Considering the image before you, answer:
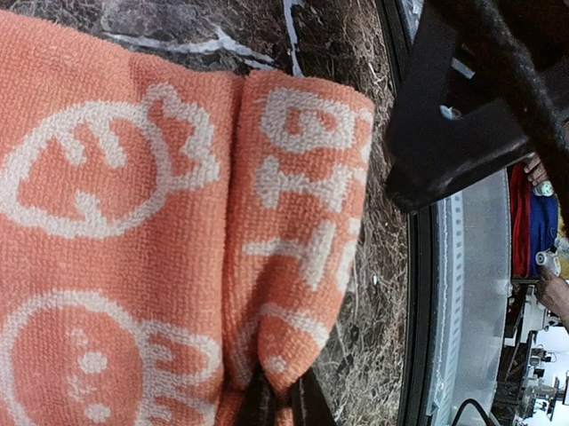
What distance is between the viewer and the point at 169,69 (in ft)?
0.239

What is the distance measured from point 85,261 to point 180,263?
0.023m

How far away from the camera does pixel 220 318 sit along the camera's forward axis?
0.248 ft

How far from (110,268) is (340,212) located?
59 mm

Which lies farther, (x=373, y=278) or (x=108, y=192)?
(x=373, y=278)

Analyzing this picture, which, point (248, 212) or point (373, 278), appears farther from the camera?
point (373, 278)

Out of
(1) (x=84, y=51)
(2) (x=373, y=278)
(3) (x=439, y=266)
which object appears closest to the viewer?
(1) (x=84, y=51)

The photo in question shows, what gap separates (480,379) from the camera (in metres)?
0.365

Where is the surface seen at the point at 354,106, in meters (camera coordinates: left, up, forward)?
(-0.021, 0.029, 0.077)

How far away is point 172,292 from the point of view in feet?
0.229

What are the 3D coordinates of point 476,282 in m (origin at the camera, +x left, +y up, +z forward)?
(-0.237, -0.081, 0.304)

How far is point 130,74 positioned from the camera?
7.0 cm

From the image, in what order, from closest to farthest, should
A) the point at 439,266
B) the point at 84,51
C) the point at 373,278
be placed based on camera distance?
1. the point at 84,51
2. the point at 373,278
3. the point at 439,266

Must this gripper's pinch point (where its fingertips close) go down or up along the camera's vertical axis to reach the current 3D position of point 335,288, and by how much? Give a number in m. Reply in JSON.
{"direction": "up", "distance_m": 0.034}

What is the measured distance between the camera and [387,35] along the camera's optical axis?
7.89 inches

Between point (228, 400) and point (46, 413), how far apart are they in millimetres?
52

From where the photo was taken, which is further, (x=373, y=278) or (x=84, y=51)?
(x=373, y=278)

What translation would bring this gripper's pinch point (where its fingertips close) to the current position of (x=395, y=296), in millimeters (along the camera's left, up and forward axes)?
(-72, 2, 86)

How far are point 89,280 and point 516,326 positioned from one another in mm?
797

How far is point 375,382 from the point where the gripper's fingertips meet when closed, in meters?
0.106

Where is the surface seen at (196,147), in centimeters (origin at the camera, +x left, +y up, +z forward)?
(1.9, 1.6, 7.1)

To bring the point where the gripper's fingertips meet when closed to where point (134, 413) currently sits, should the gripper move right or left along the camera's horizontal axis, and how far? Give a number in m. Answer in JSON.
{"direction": "left", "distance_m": 0.041}

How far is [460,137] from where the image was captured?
0.171 feet

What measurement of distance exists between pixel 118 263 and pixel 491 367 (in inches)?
24.98

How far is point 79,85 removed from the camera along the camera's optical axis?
0.059 meters

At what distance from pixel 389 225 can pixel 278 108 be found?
12.6 cm

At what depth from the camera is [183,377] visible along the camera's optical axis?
0.230ft
